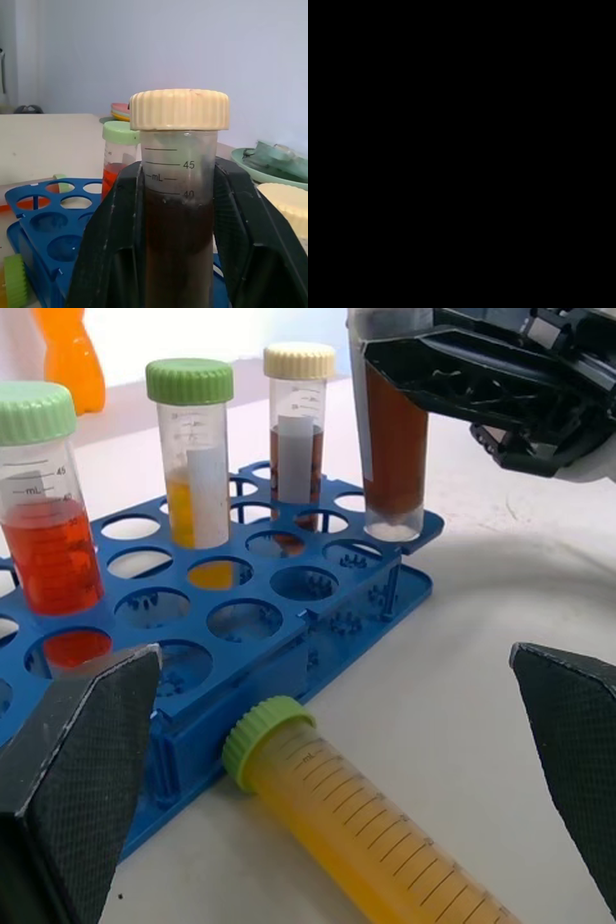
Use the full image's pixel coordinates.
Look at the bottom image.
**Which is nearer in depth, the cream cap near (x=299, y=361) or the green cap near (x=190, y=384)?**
The green cap

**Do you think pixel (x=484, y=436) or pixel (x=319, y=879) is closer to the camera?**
Pixel (x=319, y=879)

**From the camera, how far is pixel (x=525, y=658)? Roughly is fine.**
99 mm

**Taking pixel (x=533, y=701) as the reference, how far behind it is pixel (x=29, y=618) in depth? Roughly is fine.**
91 mm

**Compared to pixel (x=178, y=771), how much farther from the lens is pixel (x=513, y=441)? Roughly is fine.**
43 mm

